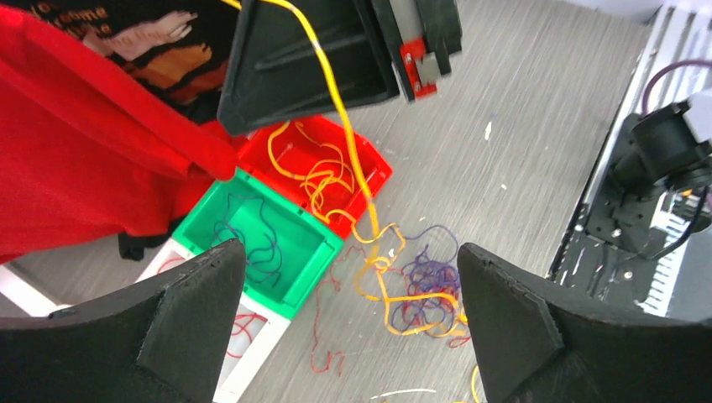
**how far forward must the claw go to be level with the green plastic bin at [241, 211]**
Around 25.4 centimeters to go.

**Left or right: which way must the jaws travel to line up with the green plastic bin?**
Left, I think.

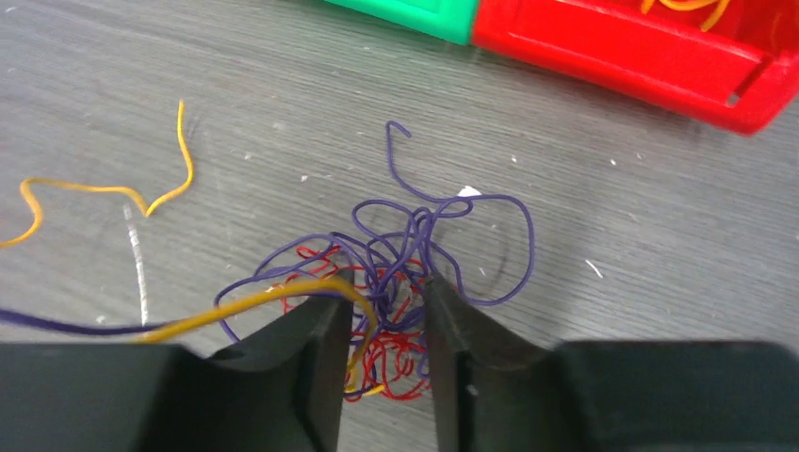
**how far forward must the claw go to be level with the red bin at [717, 74]**
Around 5.9 centimeters to go.

**Left or right: which way must the jaws travel to line up with the green plastic bin at [442, 18]?**
Right, I think.

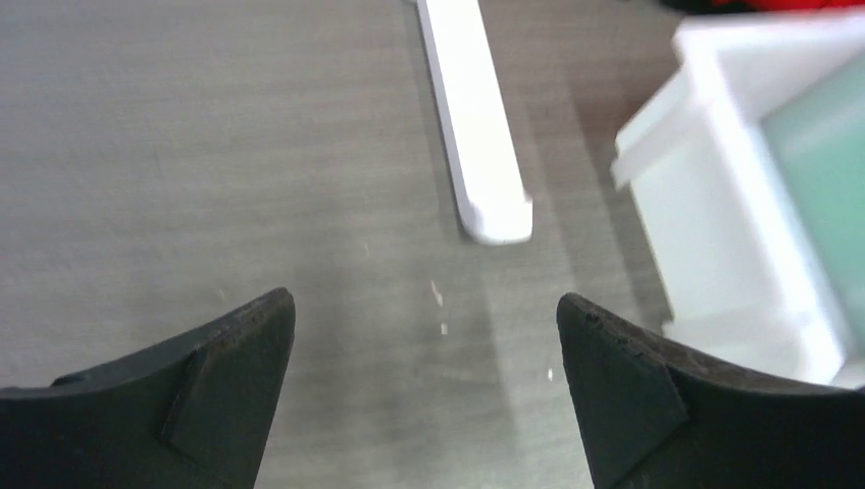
**how far forward must the claw go to be level with the white plastic bin at [755, 306]**
Around 1.0 centimeters to go.

**Left or right: which way must the jaws travel to line up with the white plastic bin at [755, 306]?**
Right, I think.

